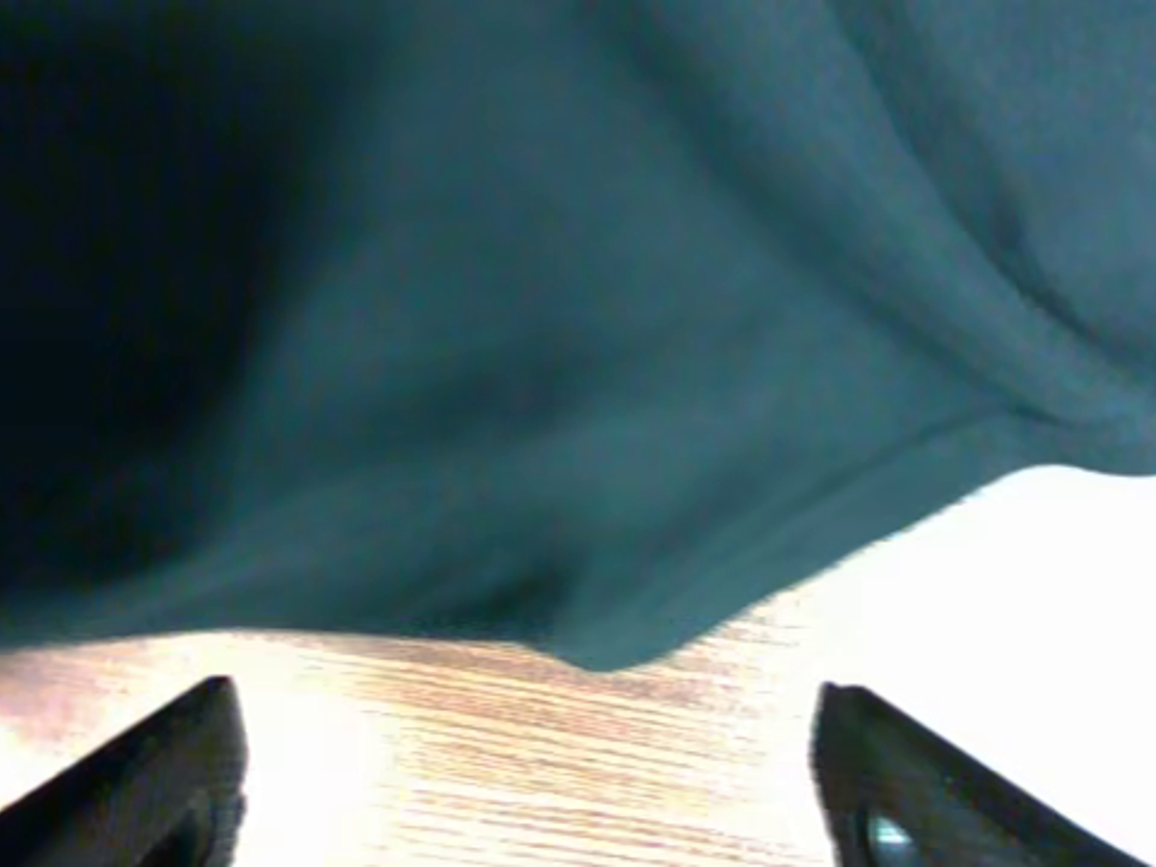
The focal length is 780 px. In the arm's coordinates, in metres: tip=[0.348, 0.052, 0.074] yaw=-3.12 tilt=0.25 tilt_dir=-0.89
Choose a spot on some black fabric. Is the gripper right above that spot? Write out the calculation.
Black fabric: pixel (413, 316)
Where the gripper would land: (608, 491)
Gap right in the image ≈ -0.047 m
Gap up in the image ≈ 0.039 m
Image right, in the arm's axes = (cos(yaw), sin(yaw)) = (cos(-3.12), sin(-3.12)) = (-1.000, -0.022)
Image up, in the arm's axes = (-sin(yaw), cos(yaw)) = (0.022, -1.000)
Move = gap right × image right + gap up × image up = -0.047 × (-1.000, -0.022) + 0.039 × (0.022, -1.000) = (0.048, -0.038) m
Target = tip + move = (0.348, 0.052) + (0.048, -0.038) = (0.396, 0.014) m
Distance to move = √(0.048² + (-0.038)²) = 0.061 m
Lined up (within 0.02 m)? 0.061 ≥ 0.02, so no
